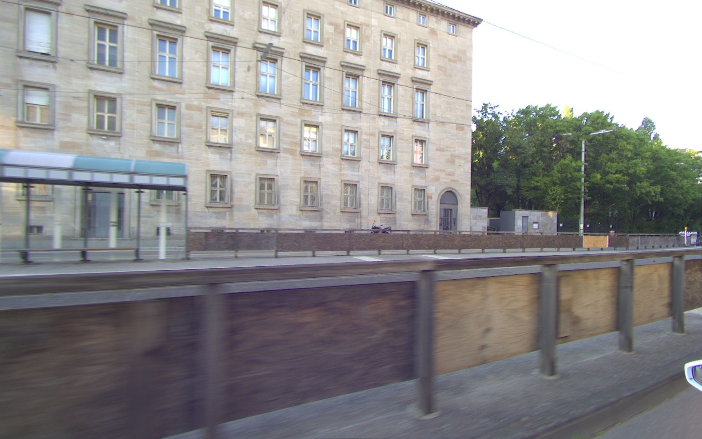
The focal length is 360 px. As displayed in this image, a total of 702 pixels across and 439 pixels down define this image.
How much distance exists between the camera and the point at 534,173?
41.2 m

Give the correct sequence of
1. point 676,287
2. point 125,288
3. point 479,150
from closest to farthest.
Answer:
1. point 676,287
2. point 125,288
3. point 479,150

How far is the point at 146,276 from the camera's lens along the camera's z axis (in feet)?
28.6

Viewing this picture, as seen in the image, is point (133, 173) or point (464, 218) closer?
point (133, 173)

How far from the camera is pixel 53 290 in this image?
7.52 meters

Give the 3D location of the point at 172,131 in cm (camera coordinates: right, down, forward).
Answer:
(-1217, -583, 2418)

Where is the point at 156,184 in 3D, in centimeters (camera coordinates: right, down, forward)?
(-642, -117, 1172)

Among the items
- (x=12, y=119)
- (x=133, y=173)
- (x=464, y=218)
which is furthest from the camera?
(x=464, y=218)

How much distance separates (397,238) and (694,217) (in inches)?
2655

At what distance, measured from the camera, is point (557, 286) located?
3.49 m

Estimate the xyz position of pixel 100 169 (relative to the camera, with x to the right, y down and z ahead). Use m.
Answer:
(-6.86, -1.37, 9.76)

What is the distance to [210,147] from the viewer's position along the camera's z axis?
24957 mm

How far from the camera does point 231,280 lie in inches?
355

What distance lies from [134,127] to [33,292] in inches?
755

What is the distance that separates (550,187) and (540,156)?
5231mm

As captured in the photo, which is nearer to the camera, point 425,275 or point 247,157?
point 425,275

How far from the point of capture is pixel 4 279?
7.73 metres

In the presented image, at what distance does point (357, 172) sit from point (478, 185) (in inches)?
767

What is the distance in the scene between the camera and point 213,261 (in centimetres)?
1115

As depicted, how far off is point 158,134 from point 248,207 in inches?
287

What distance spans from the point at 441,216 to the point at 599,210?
22760 millimetres

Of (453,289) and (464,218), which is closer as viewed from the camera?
(453,289)

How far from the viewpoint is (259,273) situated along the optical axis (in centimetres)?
985
